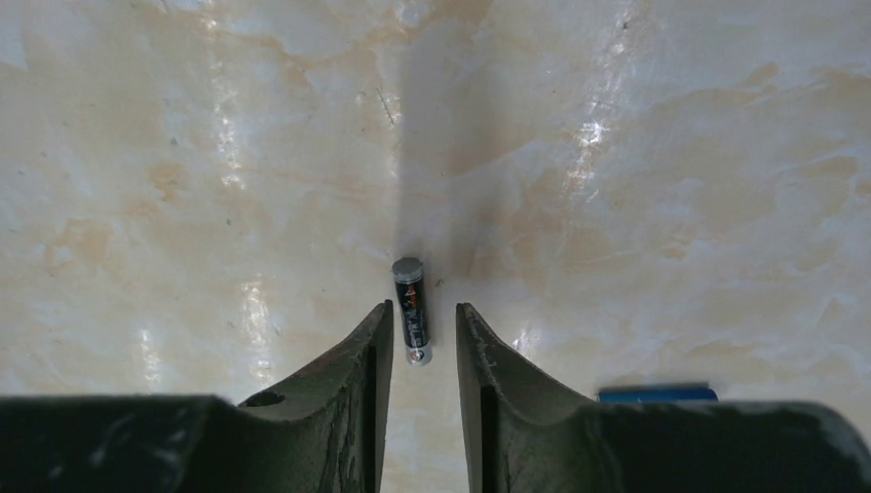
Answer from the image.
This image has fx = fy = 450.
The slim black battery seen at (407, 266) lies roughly 16 millimeters from the fingertips.
